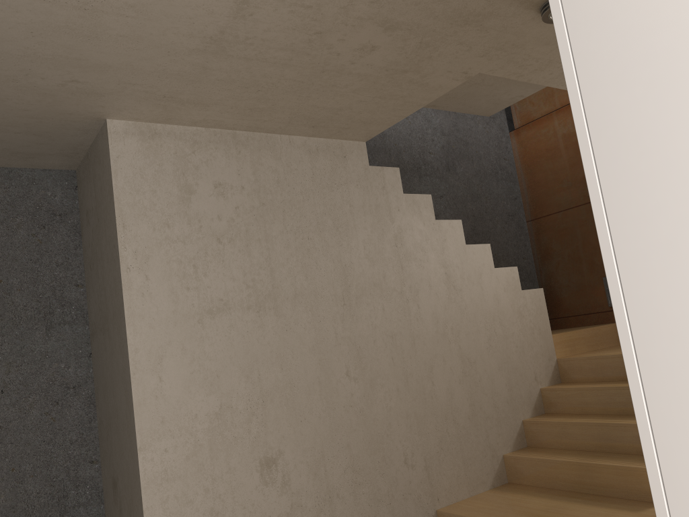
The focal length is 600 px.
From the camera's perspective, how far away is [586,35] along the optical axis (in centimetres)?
92

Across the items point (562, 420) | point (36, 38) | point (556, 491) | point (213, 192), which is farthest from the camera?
point (562, 420)

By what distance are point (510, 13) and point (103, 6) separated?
1.60m

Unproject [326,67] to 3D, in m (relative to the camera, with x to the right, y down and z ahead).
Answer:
(-0.08, -0.88, 2.75)

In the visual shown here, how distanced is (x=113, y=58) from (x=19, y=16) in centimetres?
40

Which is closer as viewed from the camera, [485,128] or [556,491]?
[556,491]

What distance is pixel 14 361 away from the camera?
10.6 ft

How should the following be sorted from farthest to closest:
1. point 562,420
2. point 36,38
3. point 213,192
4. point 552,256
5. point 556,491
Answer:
point 552,256
point 562,420
point 556,491
point 213,192
point 36,38

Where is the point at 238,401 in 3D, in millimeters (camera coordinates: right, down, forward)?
(-540, 728, 3040)

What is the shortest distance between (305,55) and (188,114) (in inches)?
30.7

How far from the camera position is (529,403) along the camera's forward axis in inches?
167

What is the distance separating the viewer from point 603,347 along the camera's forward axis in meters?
4.85

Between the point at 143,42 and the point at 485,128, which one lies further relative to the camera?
the point at 485,128

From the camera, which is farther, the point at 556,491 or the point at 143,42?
the point at 556,491

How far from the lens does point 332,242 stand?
11.7 ft

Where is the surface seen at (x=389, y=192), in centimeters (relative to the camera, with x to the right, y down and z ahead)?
(29, -43, 389)

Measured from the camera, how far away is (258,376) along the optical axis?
123 inches

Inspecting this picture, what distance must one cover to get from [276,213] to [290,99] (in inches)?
25.9

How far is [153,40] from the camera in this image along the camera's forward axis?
231 centimetres

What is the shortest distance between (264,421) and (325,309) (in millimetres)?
717

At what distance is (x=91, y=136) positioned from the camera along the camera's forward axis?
10.3ft

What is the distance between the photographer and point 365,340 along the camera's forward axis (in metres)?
3.55

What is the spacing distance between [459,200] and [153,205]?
316cm
